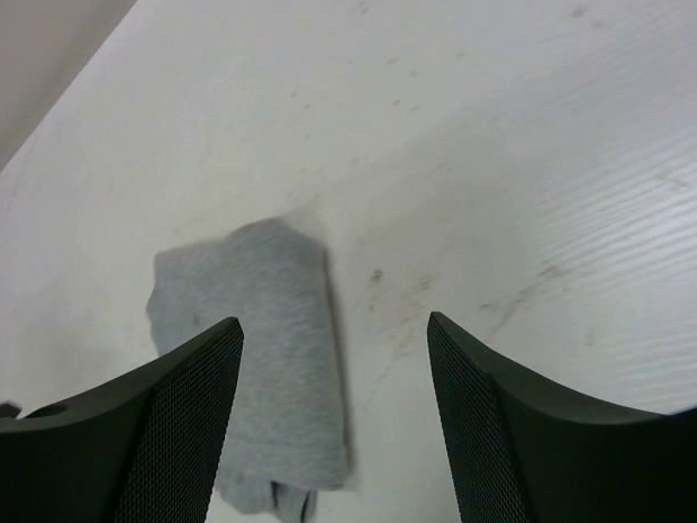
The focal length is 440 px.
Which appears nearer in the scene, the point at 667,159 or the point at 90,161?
the point at 667,159

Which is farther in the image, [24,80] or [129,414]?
[24,80]

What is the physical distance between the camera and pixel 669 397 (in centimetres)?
17.4

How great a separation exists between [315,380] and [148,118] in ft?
1.11

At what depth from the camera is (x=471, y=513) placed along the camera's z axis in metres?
0.10

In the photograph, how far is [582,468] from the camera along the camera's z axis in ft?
0.17

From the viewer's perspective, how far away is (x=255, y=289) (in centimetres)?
32.2

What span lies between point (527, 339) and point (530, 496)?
0.15 m

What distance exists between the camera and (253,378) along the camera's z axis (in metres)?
0.31

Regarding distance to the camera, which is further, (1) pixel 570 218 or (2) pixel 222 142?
(2) pixel 222 142

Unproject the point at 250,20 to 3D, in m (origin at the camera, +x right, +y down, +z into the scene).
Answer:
(-0.084, -0.205, 0.376)

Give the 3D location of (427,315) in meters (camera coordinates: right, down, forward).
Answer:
(0.043, 0.030, 0.242)

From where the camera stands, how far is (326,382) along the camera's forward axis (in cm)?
27.4

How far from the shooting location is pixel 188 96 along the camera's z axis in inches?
16.42

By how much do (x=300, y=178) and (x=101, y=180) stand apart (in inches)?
12.29

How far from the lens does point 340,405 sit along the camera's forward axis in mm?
267

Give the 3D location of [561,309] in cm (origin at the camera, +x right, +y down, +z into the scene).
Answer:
(9.8, 2.2, 20.2)

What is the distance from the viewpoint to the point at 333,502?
260 millimetres

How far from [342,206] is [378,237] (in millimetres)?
36

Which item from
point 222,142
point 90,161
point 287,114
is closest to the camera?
point 287,114

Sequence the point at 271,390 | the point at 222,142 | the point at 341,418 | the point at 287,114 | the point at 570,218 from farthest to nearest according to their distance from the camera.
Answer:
the point at 222,142 > the point at 287,114 > the point at 271,390 > the point at 341,418 > the point at 570,218

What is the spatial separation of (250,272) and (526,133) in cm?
20.7
